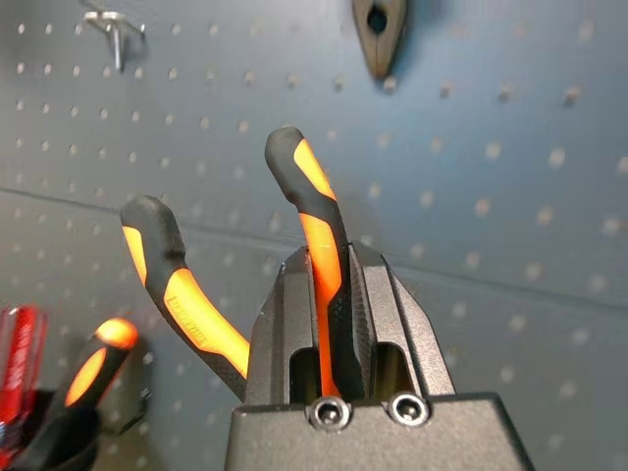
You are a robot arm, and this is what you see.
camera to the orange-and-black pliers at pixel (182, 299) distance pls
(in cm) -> 11.3 centimetres
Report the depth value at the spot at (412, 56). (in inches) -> 8.1 inches
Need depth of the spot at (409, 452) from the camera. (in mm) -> 61 millimetres
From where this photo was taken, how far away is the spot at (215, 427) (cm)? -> 24.4 centimetres
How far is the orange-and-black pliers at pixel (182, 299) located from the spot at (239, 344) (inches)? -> 0.9 inches
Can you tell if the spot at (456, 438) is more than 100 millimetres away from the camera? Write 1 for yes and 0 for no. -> 0
